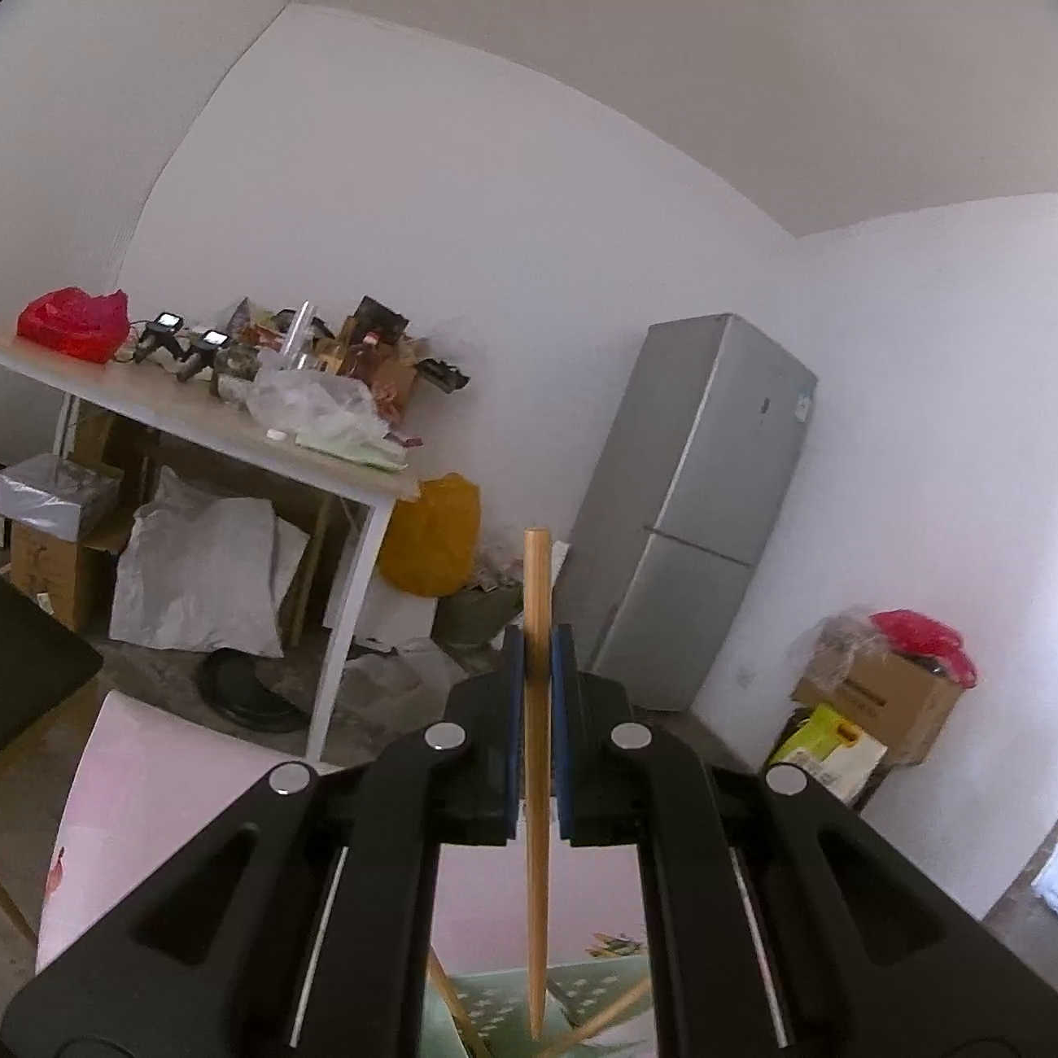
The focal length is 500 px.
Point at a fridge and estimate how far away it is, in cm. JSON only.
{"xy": [700, 505], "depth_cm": 178.6}
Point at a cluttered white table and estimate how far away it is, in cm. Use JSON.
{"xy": [171, 400], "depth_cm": 71.2}
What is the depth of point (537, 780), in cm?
11.6
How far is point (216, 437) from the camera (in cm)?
69.2
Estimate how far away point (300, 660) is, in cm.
137.6
